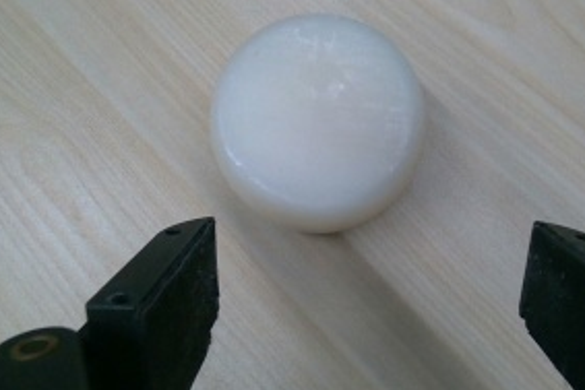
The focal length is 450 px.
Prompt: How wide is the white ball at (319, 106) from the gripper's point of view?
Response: 0.06 m

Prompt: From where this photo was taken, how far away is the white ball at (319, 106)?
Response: 0.13 m

